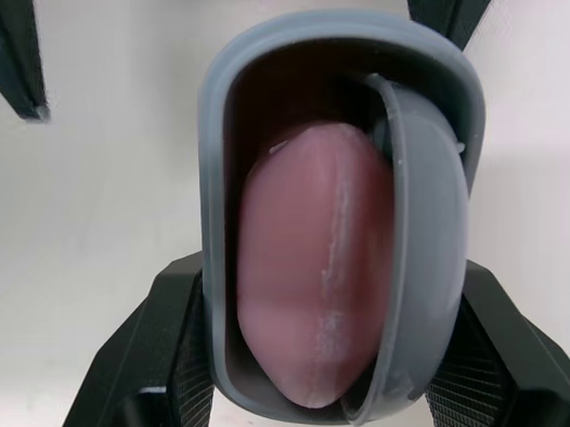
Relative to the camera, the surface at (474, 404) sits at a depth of 6.3 cm.
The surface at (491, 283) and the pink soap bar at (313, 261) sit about 3.4 cm from each other.
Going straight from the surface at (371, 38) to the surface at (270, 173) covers 2.4 cm.
